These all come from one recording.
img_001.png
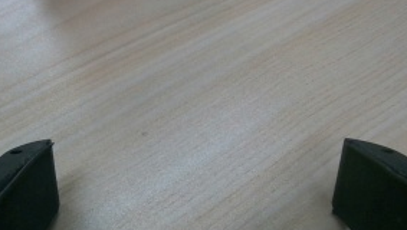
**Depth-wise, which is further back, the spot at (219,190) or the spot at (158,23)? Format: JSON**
{"value": "spot at (158,23)"}

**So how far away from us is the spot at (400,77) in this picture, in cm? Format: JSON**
{"value_cm": 13.8}

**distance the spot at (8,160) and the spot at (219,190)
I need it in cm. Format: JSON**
{"value_cm": 6.5}

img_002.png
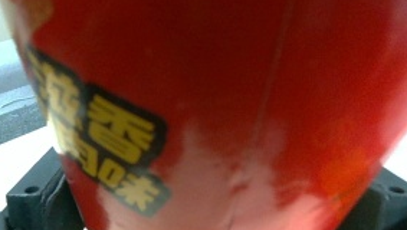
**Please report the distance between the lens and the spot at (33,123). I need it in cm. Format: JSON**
{"value_cm": 136.1}

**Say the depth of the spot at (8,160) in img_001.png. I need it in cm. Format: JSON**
{"value_cm": 6.9}

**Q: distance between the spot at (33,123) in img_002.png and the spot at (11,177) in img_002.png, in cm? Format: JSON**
{"value_cm": 113.9}

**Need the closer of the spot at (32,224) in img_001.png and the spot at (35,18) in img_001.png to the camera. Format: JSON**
{"value": "spot at (32,224) in img_001.png"}

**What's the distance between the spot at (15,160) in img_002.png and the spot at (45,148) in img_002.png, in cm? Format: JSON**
{"value_cm": 4.0}

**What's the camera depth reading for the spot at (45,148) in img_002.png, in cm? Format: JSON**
{"value_cm": 40.3}

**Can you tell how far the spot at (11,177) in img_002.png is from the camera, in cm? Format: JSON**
{"value_cm": 35.9}

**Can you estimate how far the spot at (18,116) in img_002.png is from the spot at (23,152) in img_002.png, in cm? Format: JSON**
{"value_cm": 118.7}

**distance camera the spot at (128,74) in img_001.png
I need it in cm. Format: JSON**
{"value_cm": 12.6}

